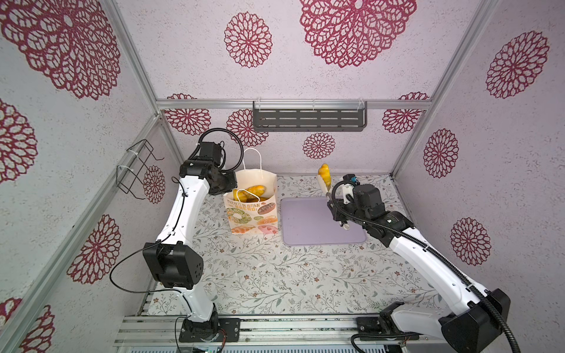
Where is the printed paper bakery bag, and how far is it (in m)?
(244, 216), 0.871 m
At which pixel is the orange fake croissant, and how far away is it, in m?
(258, 189), 0.923 m
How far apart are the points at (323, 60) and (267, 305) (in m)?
0.946
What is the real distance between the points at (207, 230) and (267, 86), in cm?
68.8
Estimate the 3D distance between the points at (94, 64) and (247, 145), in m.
0.632
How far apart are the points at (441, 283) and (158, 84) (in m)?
1.129
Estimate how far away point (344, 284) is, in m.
0.859
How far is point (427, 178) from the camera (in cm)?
102.1
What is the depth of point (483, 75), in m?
0.734
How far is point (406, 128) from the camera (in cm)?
107.1
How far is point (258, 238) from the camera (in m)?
0.985
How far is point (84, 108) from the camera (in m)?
0.621
